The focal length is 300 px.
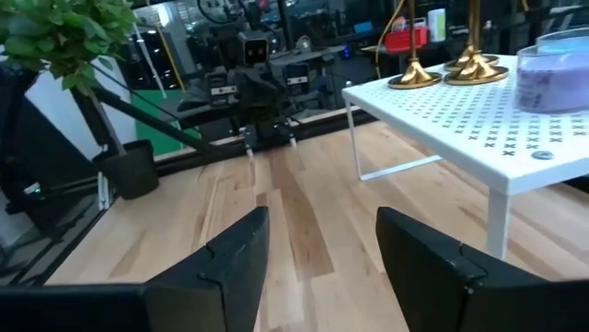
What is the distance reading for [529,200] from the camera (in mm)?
375

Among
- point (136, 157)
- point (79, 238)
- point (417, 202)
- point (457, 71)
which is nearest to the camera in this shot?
point (457, 71)

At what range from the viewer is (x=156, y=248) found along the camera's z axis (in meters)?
0.456

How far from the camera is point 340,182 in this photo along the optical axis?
1.707 feet

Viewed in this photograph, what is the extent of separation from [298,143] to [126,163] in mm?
382

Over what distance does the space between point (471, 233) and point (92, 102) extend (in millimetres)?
684

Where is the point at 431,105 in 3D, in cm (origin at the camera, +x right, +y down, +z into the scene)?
(13.1, -6.4, 29.7)

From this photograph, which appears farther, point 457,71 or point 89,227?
point 89,227

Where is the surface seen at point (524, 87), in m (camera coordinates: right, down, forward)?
(0.174, -0.064, 0.230)

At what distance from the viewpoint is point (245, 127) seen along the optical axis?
817 millimetres

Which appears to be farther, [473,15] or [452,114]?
[473,15]

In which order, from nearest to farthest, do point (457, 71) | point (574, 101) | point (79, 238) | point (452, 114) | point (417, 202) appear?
point (574, 101), point (452, 114), point (457, 71), point (417, 202), point (79, 238)

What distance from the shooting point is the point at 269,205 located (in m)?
0.501

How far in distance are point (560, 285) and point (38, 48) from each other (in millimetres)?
657

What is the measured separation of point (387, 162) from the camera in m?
0.548

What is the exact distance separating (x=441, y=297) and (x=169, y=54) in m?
4.048

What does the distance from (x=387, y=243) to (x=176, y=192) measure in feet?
2.006

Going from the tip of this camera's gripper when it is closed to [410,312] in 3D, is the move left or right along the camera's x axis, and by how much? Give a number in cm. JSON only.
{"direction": "right", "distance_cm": 2.0}

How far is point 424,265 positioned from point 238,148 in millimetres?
700

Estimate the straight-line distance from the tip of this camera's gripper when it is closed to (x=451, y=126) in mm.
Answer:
180

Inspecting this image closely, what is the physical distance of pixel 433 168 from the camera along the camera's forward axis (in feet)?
1.627

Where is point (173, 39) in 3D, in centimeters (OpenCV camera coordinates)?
(-149.3, -152.7, 347.8)

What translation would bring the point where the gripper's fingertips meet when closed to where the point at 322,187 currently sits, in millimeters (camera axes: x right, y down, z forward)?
(27, 13, 405)

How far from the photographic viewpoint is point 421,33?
2.579 metres

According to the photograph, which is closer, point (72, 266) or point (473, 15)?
point (473, 15)

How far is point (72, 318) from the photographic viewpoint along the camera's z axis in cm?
3.5

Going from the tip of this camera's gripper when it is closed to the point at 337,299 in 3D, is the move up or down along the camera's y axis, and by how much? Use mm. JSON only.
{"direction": "down", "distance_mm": 113}
